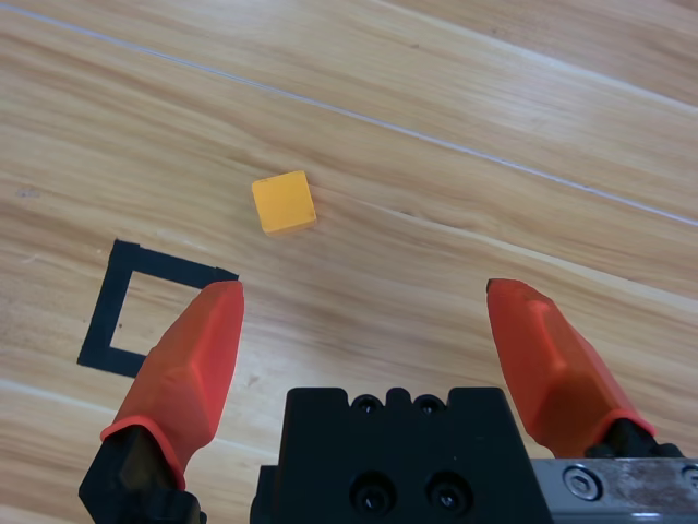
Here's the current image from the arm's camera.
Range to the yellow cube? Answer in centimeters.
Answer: Approx. 31.1 cm
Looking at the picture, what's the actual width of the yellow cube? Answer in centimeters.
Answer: Approx. 3.9 cm
